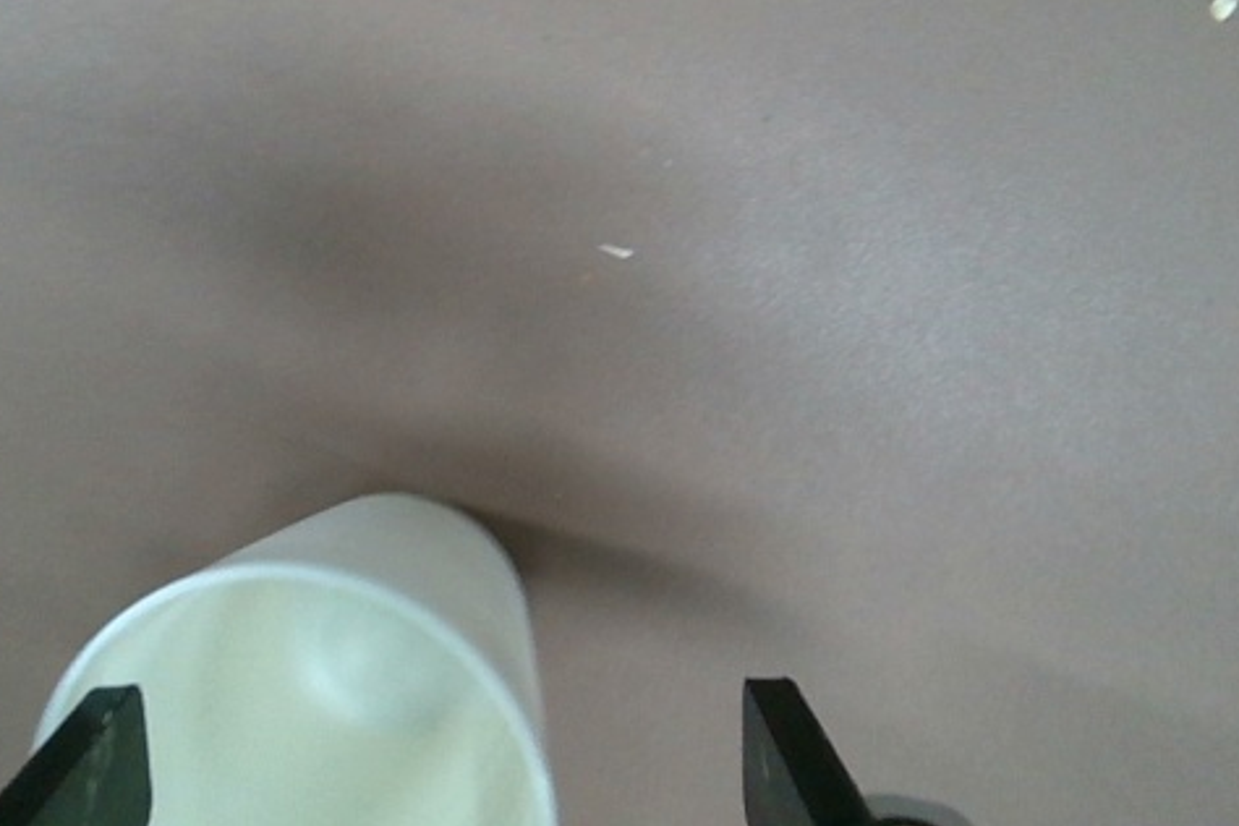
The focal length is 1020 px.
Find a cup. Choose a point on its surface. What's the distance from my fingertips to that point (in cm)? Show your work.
Where the fingertips would meet: pixel (444, 699), depth: about 16.4 cm
Cup: pixel (403, 769), depth: about 20.8 cm
Forward = object depth - fingertip depth = 20.8 - 16.4 = 4.4 cm
Right of the fingertips: about -1.1 cm
Down from the fingertips: about 3.1 cm
Distance = sqrt(forward^2 + right^2 + down^2) = sqrt(4.4^2 + (-1.1)^2 + 3.1^2) = 5.5 cm
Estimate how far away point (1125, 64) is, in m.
0.199
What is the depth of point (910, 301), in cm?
20.6
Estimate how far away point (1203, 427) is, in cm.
20.3
